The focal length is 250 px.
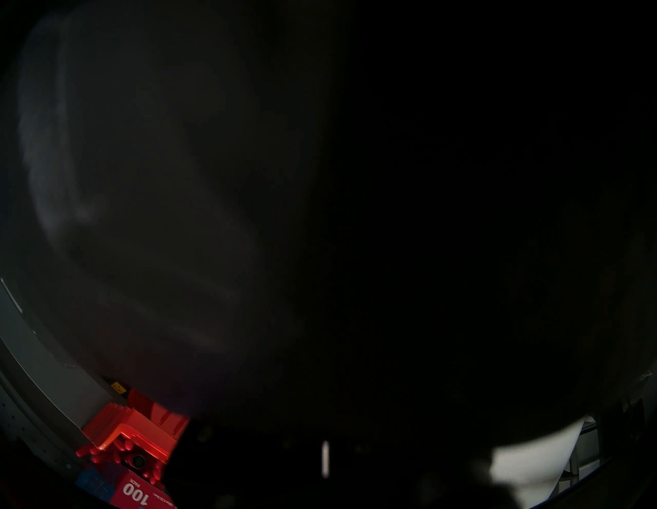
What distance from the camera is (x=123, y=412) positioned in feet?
0.882

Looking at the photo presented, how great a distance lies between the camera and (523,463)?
0.746ft

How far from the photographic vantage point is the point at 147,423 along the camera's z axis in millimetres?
268

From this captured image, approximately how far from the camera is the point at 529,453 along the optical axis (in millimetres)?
213

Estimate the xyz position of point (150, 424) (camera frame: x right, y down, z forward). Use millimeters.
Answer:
(-224, 224, 270)

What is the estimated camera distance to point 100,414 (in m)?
0.294

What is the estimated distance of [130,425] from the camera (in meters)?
0.245

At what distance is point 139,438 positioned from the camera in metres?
0.243

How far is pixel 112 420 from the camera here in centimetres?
26.3

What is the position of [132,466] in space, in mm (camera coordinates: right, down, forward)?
(-230, 258, 221)

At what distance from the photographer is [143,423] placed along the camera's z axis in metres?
0.263

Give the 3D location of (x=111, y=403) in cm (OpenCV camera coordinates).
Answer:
(-33.8, 24.2, 31.9)
